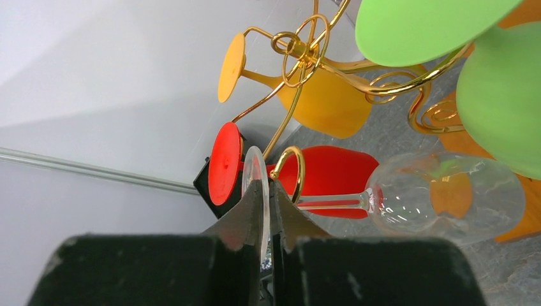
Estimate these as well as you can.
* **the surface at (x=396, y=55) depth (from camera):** 10.9 centimetres
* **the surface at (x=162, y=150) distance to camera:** 90.5 centimetres
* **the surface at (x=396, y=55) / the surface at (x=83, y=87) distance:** 78.9 centimetres
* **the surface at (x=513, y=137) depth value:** 14.2 centimetres
